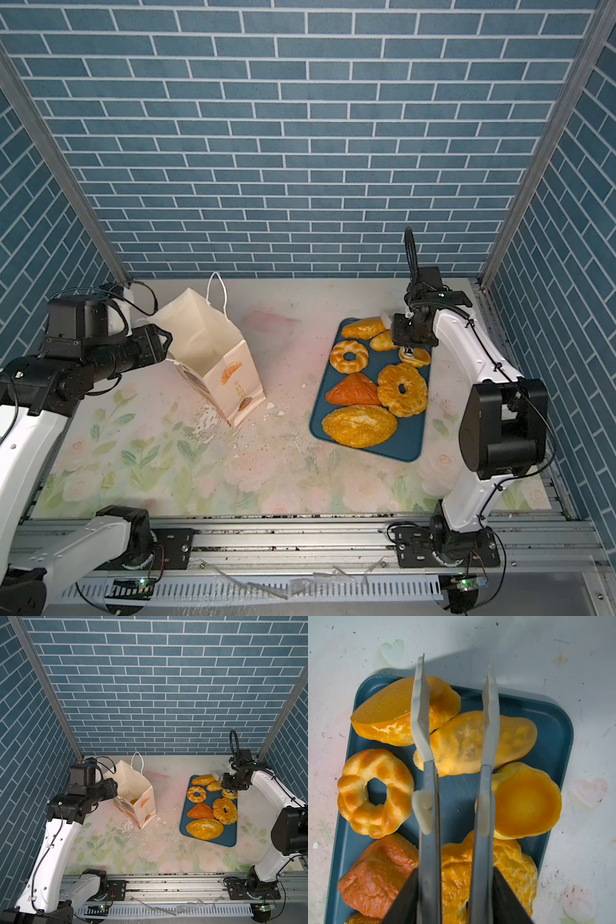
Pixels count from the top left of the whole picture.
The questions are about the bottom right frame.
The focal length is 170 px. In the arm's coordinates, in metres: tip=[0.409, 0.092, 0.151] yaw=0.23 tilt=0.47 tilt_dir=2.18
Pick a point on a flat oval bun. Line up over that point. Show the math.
Flat oval bun: at (458, 743)
Where the gripper would land: (451, 876)
Offset right in the image ≈ -0.007 m, ignoring height (the point only appears right of the landing spot because of the viewpoint)
Offset up in the image ≈ 0.079 m
Image right, in the arm's axes = (cos(yaw), sin(yaw)) = (cos(0.23), sin(0.23)) = (0.974, 0.228)
Image up, in the arm's axes = (-sin(yaw), cos(yaw)) = (-0.228, 0.974)
Move = offset right · image right + offset up · image up = -0.007 · (0.974, 0.228) + 0.079 · (-0.228, 0.974) = (-0.025, 0.075) m
Target = tip + move = (0.409, 0.092) + (-0.025, 0.075) = (0.384, 0.167) m
Distance to move = √((-0.025)² + 0.075²) = 0.079 m
Lined up before moving (within 0.02 m)? 0.079 ≥ 0.02, so no
